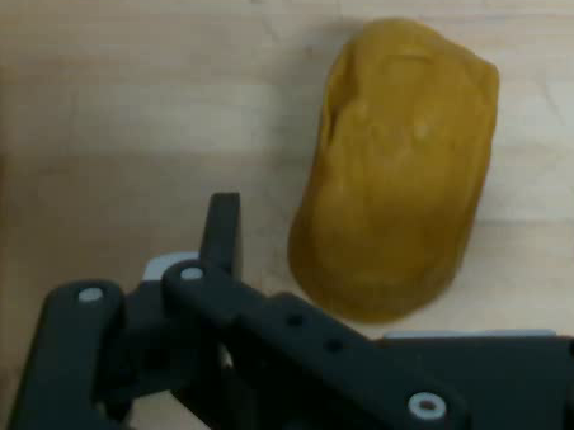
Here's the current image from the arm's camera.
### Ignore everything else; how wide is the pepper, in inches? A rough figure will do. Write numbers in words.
two inches

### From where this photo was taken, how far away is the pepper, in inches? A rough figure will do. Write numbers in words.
eight inches

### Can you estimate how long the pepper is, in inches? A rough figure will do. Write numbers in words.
four inches

